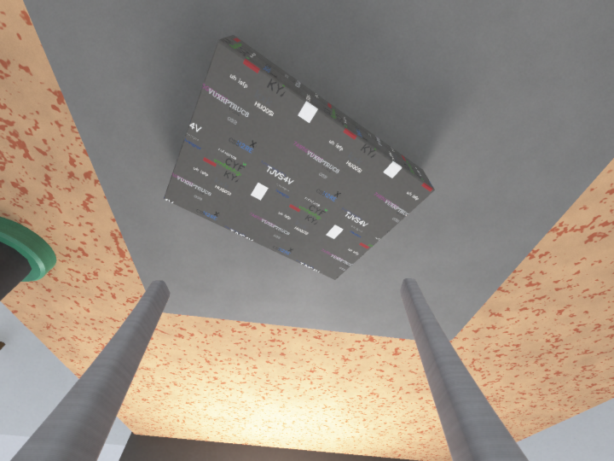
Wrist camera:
Input: Tell me whether the point at (466, 122) is left or right of the end effector.
Output: Right.
Input: Tell me whether the point at (88, 230) is left or right of the end effector.
Output: Left.
Input: Tell me whether the point at (545, 222) is left or right of the end effector.
Output: Right.
Input: What's the distance to the point at (88, 230) from the camera position?
Output: 302 millimetres.
Input: Say whether the box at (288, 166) is less than 60 millimetres from the pincer tips. Return a boolean.
Output: False
Input: Along the gripper's pointing direction, how far is the fingertip plane from the point at (545, 222)?
Output: 132 millimetres.
